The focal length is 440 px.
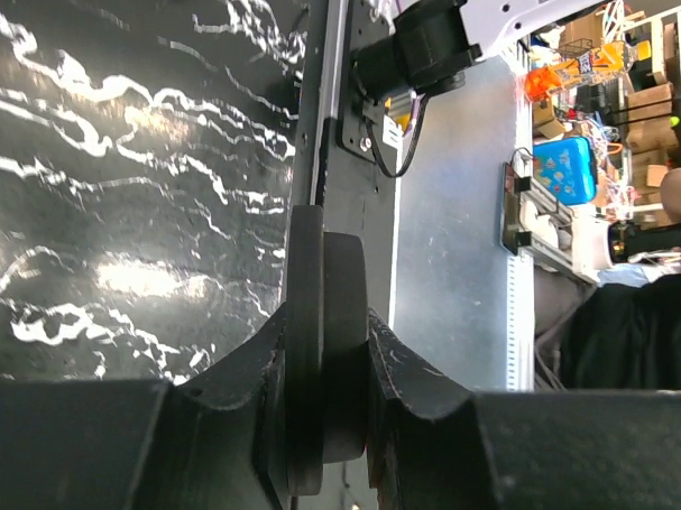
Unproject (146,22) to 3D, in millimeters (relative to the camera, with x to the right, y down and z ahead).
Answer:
(-152, -182, 340)

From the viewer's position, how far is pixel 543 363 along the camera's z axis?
0.978 m

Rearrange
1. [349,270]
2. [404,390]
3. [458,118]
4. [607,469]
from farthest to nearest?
[458,118]
[349,270]
[404,390]
[607,469]

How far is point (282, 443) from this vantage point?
8.1 cm

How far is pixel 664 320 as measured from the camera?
949mm

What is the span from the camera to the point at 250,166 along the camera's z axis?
1.314ft

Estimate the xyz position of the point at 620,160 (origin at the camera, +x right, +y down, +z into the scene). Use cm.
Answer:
(216.1, -72.5, 335.3)

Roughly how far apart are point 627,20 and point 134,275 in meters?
4.415

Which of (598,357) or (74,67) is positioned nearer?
(74,67)

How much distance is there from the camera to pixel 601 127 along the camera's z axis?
3.089m

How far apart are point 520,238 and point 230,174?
614 millimetres

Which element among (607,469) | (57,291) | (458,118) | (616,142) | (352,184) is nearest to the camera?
(607,469)

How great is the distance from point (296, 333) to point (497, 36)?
0.388m

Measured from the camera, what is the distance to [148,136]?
33.3 cm

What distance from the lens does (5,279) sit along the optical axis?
10.29 inches

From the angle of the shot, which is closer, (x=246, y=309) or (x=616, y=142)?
(x=246, y=309)

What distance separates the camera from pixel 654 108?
3191 mm

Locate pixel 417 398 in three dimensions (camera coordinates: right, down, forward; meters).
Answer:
(0.013, 0.024, 0.072)

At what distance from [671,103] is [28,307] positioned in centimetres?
400.5

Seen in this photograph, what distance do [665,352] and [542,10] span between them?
2.824 feet

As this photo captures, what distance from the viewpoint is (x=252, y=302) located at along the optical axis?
1.280 feet

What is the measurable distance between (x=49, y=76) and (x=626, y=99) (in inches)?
158.44

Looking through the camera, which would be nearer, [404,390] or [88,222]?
[404,390]
